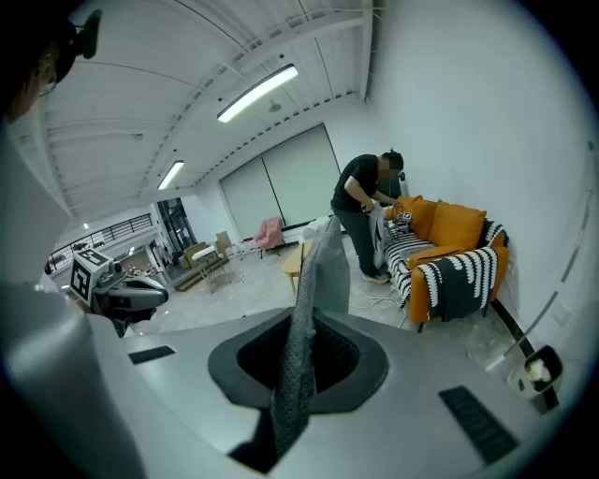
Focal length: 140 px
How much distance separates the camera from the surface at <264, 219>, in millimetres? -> 4037 millimetres
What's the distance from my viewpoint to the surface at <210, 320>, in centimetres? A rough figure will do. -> 166 centimetres
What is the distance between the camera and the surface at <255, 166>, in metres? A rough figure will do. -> 3.52 metres
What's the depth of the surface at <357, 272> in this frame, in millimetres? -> 1709 millimetres
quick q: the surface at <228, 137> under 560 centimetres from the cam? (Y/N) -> Y
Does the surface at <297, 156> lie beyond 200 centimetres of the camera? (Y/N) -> Y
